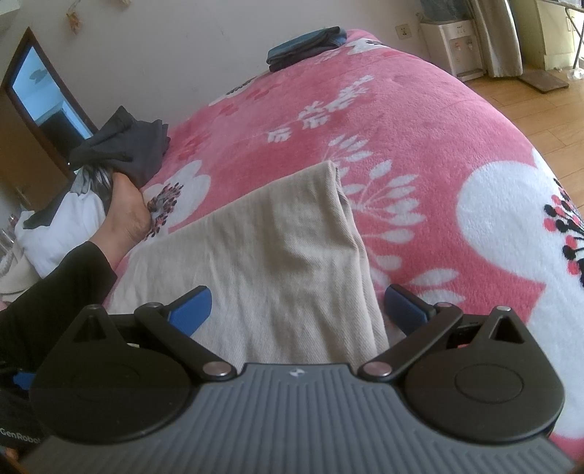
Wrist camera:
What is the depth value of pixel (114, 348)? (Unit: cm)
5.7
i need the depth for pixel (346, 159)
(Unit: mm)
238
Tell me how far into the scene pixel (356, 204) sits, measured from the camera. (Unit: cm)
19.4
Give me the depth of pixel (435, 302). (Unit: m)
0.124
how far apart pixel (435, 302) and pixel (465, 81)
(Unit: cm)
171.0
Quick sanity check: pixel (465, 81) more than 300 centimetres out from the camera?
No
